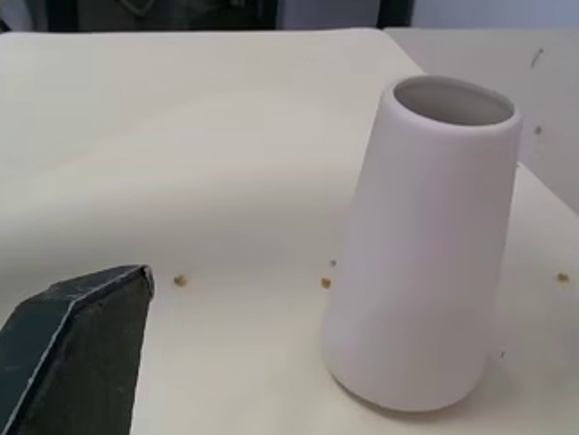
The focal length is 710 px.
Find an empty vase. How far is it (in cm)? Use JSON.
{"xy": [428, 245], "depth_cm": 28.2}
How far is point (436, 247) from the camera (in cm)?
28.3
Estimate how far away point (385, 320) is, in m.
0.300
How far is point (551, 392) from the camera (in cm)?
35.3
